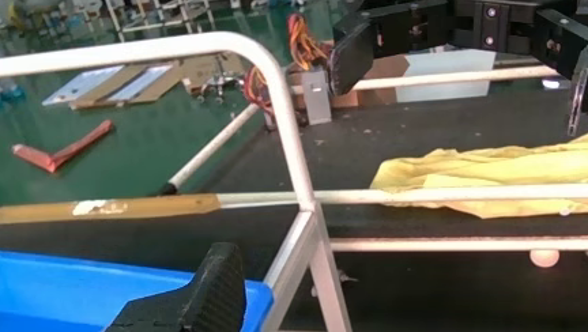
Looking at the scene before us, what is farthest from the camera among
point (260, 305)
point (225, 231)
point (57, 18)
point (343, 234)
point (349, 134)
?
point (57, 18)

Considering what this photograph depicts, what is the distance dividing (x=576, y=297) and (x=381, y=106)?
0.777 meters

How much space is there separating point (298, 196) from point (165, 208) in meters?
0.204

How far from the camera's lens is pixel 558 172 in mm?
1084

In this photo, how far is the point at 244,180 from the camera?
58.33 inches

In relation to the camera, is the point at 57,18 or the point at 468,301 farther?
the point at 57,18

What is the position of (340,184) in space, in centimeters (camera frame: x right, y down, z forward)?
(10.9, 4.3, 134.6)

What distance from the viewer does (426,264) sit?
1.476 metres

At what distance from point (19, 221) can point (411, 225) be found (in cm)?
65.4

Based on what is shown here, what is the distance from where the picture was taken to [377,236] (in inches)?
44.56

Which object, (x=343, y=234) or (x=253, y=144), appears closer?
(x=343, y=234)

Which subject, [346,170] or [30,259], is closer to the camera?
[30,259]

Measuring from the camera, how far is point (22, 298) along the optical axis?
26.11 inches

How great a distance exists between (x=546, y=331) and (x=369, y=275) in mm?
454

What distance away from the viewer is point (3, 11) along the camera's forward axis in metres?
6.313

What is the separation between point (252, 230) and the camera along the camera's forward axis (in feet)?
2.642

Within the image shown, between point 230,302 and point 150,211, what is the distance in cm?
76.9

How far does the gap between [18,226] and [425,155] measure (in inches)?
30.67

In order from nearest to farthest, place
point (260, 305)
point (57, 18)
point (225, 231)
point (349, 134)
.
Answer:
point (260, 305)
point (225, 231)
point (349, 134)
point (57, 18)

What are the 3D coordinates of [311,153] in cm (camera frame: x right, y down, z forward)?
(4.9, -3.1, 153.8)

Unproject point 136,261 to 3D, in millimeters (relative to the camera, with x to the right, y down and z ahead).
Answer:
(-191, 121, 770)

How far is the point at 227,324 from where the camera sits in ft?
0.473

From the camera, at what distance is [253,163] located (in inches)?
61.48
